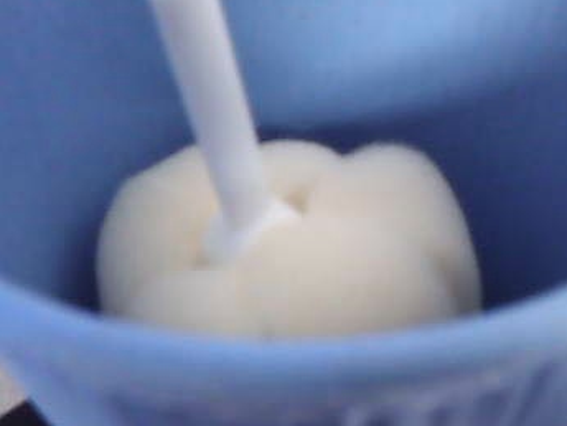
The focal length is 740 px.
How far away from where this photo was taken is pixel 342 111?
0.12 m

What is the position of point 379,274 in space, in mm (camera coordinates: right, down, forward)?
(12, 8, 93)

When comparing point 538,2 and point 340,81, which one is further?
point 340,81

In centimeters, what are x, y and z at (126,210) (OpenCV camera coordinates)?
(-2.3, 0.0, 10.9)

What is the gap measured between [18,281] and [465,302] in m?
0.06

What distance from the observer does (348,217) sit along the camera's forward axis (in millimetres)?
101

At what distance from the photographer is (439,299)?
9.4 cm

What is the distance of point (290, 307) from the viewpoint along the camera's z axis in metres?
0.09

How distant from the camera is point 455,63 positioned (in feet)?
0.36

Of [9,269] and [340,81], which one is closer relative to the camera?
[9,269]

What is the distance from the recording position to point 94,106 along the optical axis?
0.346 feet

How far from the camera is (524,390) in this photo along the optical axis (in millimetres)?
60

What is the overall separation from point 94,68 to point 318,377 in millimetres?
66

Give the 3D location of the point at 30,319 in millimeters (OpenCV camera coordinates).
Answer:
(-18, 8, 56)

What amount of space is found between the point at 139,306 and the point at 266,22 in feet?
0.15

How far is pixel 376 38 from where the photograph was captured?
0.11 meters

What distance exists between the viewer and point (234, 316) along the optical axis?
3.59 inches

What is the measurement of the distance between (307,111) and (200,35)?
0.081 ft

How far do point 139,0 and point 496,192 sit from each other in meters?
0.06

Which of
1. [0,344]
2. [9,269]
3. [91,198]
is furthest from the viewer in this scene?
[91,198]

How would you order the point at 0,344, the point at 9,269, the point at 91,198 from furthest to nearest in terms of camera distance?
the point at 91,198 → the point at 9,269 → the point at 0,344

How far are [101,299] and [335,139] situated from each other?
0.149 ft

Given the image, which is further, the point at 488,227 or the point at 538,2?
the point at 488,227
